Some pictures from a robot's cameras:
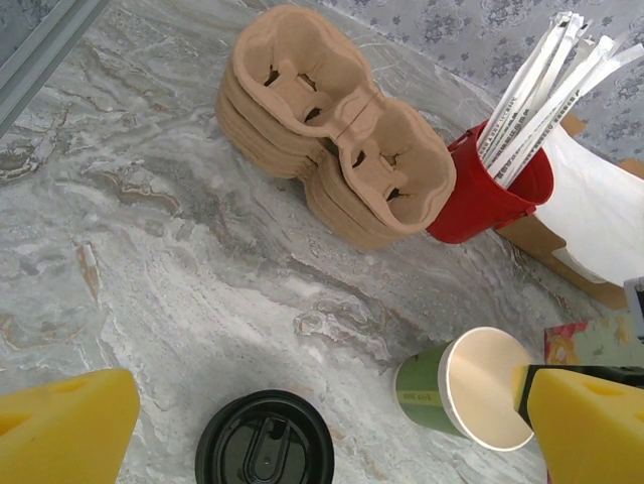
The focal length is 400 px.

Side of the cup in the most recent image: right.
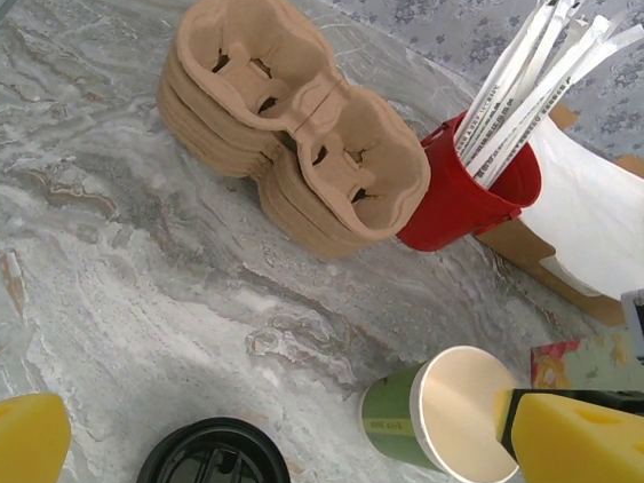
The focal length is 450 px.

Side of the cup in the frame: right.
